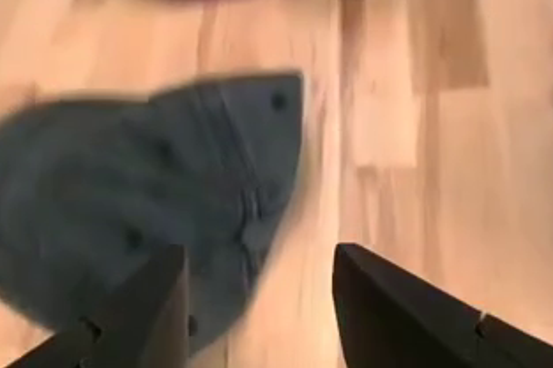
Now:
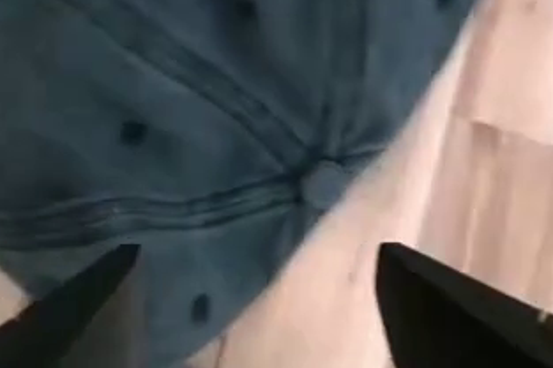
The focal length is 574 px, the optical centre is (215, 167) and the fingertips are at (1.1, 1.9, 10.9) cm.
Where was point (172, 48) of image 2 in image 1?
[138, 183]
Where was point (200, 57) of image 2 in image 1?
[156, 183]
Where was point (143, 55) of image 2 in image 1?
[124, 191]
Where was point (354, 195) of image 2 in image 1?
[288, 238]
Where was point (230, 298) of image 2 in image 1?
[217, 318]
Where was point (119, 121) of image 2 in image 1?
[123, 230]
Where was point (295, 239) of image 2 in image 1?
[251, 273]
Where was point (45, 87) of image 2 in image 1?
[73, 223]
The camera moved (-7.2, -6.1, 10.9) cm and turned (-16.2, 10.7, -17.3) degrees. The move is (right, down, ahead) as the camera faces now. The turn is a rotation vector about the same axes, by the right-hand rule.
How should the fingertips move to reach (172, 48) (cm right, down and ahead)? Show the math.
Match in image 1: (138, 183)
Lens distortion: small
With the camera's turn undone = (138, 183) rotated by (16.2, -10.7, 17.3) degrees = (45, -27)
Shift in x = 45 - 172 = -127 px
Pixels from centre = 45 - 215 = -170 px
Depth = (focal length * move right - pixels from centre * move ahead) / shift = (574 * (-7.2) - (-170) * 10.9) / (-127) = (-4132.8 - (-1853)) / (-127) = -2279.8 / (-127) = 18.0 cm
Right of the camera = (x - centre x) * depth / focal length = (172 - 215) * 18.0 / 574 = -1.3 cm
Down from the camera = (y - centre y) * depth / focal length = (48 - 167) * 18.0 / 574 = -3.7 cm
From the fingertips = (right, down, depth) - fingertips = (-1.3, -3.7, 18.0) - (1.1, 1.9, 10.9) = (-2.4, -5.6, 7.1) cm
Would closing now pinch that exact spot? no
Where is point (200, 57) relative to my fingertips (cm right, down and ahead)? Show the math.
Match in image 1: (156, 183)
Lens distortion: small
With the camera's turn undone = (156, 183) rotated by (16.2, -10.7, 17.3) degrees = (64, -20)
Shift in x = 64 - 200 = -136 px
Pixels from centre = 64 - 215 = -151 px
Depth = (focal length * move right - pixels from centre * move ahead) / shift = (574 * (-7.2) - (-151) * 10.9) / (-136) = (-4132.8 - (-1645.9)) / (-136) = -2486.9 / (-136) = 18.3 cm
Right of the camera = (x - centre x) * depth / focal length = (200 - 215) * 18.3 / 574 = -0.5 cm
Down from the camera = (y - centre y) * depth / focal length = (57 - 167) * 18.3 / 574 = -3.5 cm
From the fingertips = (right, down, depth) - fingertips = (-0.5, -3.5, 18.3) - (1.1, 1.9, 10.9) = (-1.6, -5.4, 7.4) cm
Would closing now pinch that exact spot? no
